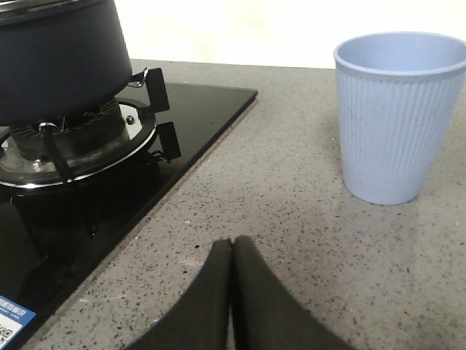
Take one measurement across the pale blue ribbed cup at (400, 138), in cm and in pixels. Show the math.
Actual span ≈ 12.2 cm
Edge pixels: (400, 32), (400, 203)
Span in the image = 203 - 32 = 171 px
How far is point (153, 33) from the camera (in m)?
0.604
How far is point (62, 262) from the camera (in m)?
0.247
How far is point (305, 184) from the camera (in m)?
0.299
